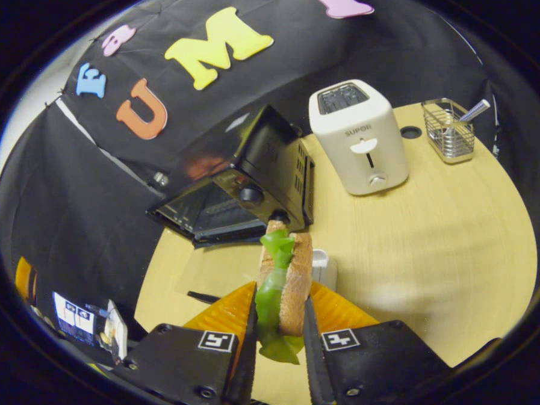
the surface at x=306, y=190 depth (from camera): 36.6 cm
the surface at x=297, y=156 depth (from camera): 37.8 cm
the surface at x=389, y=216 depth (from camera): 28.5 cm
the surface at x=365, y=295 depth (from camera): 22.6 cm
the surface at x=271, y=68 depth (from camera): 44.7 cm
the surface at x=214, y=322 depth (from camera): 7.9 cm
